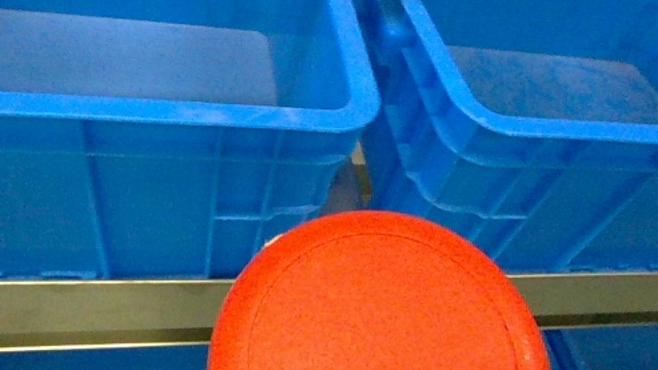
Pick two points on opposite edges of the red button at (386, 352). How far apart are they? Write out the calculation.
Physical size ≈ 4.0 cm
Edges: (208, 352), (546, 352)
Size in the image = 546 − 208 = 338 px
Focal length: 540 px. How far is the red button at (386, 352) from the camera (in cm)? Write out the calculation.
Depth = focal length × physical size / size in the image = 540 × 4.0 / 338 = 6.4 cm
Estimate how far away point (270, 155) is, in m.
0.269
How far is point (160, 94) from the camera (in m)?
0.486
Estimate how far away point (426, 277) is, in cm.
6.2
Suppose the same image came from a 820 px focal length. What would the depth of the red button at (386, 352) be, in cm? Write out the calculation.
Depth = focal length × physical size / size in the image = 820 × 4.0 / 338 = 9.7 cm
